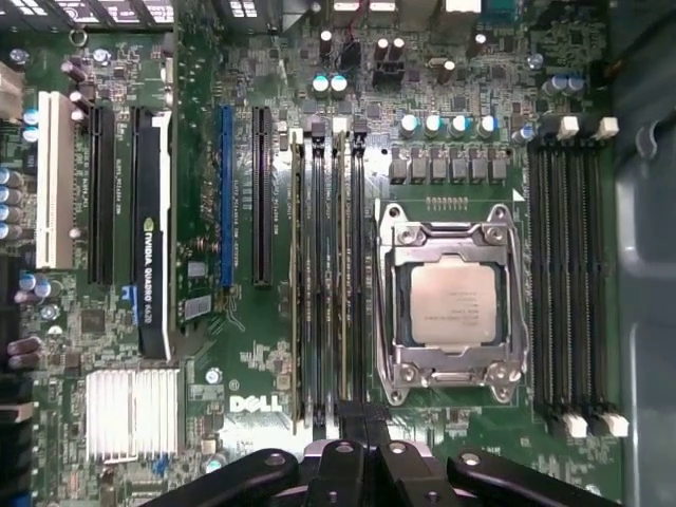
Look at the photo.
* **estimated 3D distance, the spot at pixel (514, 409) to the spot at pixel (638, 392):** 61 mm.
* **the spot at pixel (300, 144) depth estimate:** 200 mm.
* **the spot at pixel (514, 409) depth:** 215 mm.
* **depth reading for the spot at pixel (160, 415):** 202 mm.
